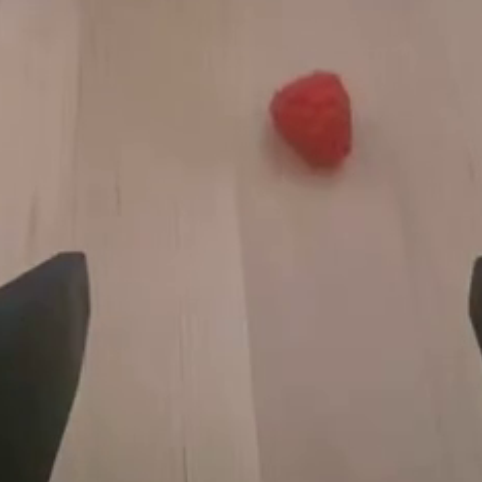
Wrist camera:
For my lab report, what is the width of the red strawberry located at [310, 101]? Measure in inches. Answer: That'd be about 0.9 inches.
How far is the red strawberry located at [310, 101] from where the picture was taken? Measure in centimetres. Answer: Maybe 19.0 centimetres.
